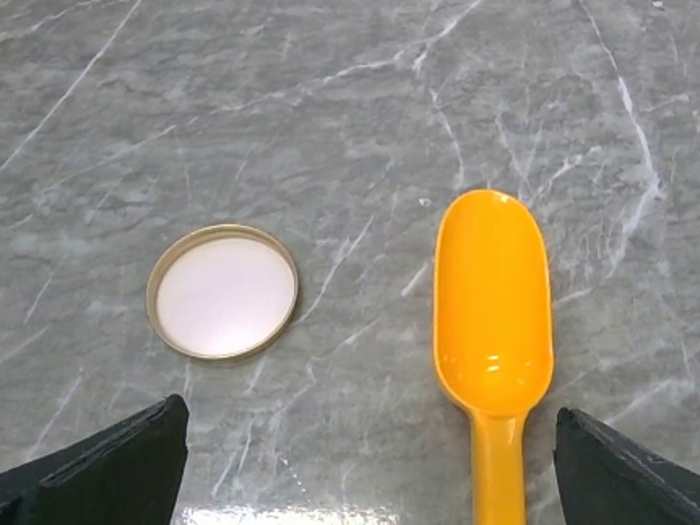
Looking at the gold-rimmed white lid, how wide is it? Roughly 8.7cm.
How far off is the gold-rimmed white lid at (223, 290) from the yellow scoop at (492, 319)? Roughly 15.6cm.
